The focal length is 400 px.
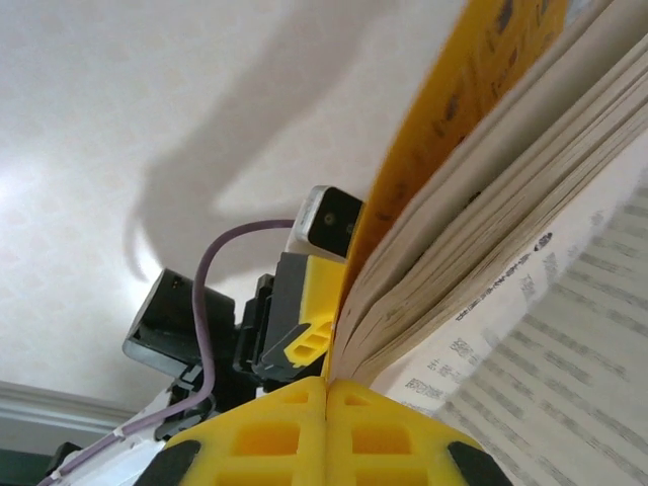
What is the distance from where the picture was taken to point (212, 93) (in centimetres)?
55.4

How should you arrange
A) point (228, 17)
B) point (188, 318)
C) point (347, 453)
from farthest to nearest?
point (228, 17), point (188, 318), point (347, 453)

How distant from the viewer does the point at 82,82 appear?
20.33 inches

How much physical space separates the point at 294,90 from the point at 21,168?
39.2 centimetres

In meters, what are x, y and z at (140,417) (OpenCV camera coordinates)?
(-0.163, 0.152, 0.350)

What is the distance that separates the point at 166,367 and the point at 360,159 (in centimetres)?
44.6

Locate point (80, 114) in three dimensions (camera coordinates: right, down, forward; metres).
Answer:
(-0.327, -0.177, 0.530)

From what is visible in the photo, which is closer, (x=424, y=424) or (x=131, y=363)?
(x=424, y=424)

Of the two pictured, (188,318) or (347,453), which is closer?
(347,453)

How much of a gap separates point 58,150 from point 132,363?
0.373 metres

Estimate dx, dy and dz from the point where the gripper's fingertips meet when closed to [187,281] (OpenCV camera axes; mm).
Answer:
(-100, -10, 199)

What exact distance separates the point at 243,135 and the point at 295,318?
462 millimetres

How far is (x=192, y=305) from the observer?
0.281 m

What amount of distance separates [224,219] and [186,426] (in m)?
0.364

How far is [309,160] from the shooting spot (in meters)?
0.620

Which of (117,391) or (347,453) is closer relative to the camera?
(347,453)

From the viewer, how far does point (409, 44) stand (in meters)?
0.583

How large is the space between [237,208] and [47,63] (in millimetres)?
303

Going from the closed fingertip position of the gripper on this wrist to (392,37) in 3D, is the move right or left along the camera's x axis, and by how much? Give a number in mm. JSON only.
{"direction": "right", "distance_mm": 99}

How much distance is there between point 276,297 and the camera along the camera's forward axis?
20.3 centimetres

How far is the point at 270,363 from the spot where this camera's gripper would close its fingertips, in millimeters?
112

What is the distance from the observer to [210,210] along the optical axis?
0.617 m

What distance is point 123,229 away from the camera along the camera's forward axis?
0.601m

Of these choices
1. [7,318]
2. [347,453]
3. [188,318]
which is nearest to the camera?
[347,453]

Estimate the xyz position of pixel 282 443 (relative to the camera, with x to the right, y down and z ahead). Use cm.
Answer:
(-0.7, 3.6, 7.2)

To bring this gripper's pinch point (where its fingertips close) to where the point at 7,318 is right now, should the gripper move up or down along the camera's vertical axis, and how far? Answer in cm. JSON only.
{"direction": "down", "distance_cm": 7.7}

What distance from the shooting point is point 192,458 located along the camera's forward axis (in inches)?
2.32
